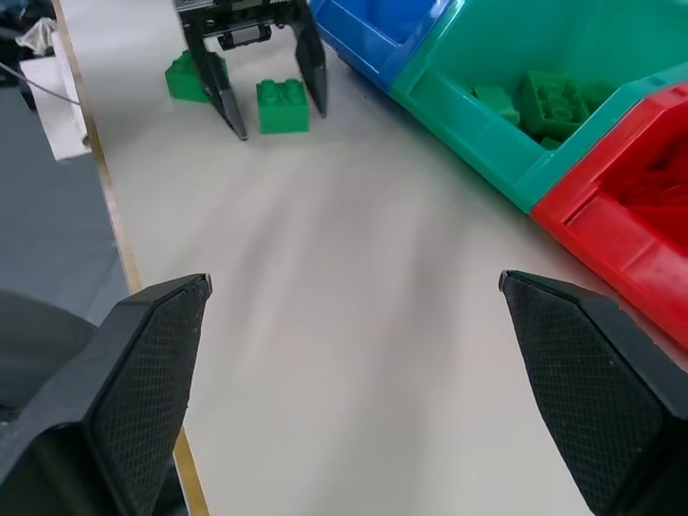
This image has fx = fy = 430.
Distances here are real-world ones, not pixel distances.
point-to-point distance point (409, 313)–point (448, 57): 16.4 cm
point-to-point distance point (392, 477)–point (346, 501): 1.8 cm
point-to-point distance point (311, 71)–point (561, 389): 25.5 cm
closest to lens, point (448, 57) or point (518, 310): point (518, 310)
